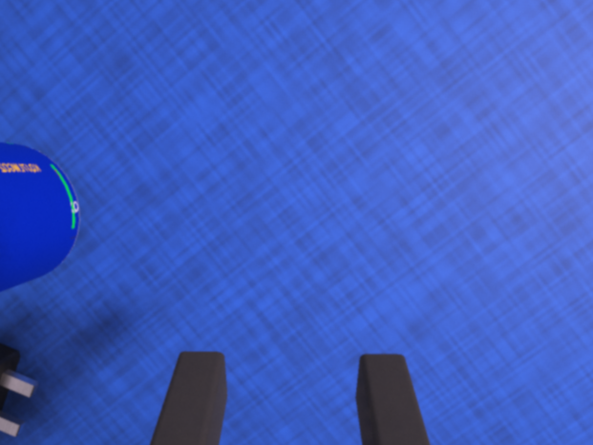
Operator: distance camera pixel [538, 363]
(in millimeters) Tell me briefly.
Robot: The depth is 218 mm.
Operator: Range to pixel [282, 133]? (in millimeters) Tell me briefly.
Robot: Estimated at 213 mm.
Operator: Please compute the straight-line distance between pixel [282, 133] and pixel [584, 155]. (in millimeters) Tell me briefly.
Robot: Best guess: 137 mm.
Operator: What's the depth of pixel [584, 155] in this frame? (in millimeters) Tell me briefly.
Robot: 207 mm.
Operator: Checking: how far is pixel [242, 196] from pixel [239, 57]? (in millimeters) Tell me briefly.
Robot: It's about 63 mm.
